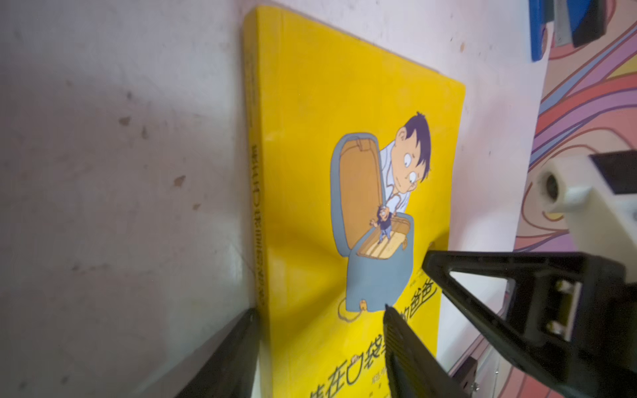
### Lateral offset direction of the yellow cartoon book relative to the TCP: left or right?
right

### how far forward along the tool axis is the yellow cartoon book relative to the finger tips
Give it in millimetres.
40 mm

